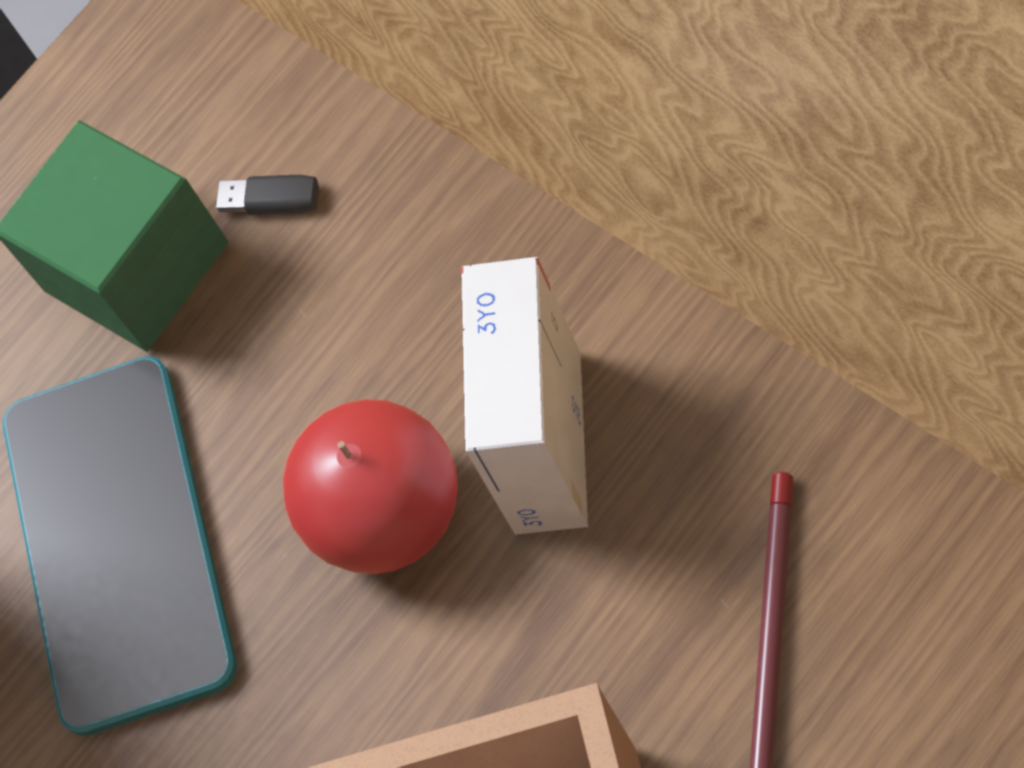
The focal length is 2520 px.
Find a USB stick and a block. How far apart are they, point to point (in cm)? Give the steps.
USB stick: at (269, 195), depth ≈ 99.1 cm
Block: at (112, 235), depth ≈ 94.4 cm
Difference across the image ≈ 5.7 cm
Depth difference = 99.1 - 94.4 = 4.7 cm
Total distance = √(difference across the image² + depth difference²) = √(5.7² + 4.7²) = 7.4 cm
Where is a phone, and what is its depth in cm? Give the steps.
Location: (117, 547)
Opposite edges: (29, 566), (205, 525)
Span in the image = √((205 - 29)² + (566 - 525)²) = 181 px
Real span ≈ 6.9 cm
Distance = focal length × real span / span in the image = 2520 × 6.9 / 181 = 96.1 cm
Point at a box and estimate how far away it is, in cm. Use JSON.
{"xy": [523, 396], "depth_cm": 85.2}
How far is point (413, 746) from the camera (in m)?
0.815
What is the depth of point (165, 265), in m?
0.965
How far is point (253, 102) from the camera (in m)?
1.022
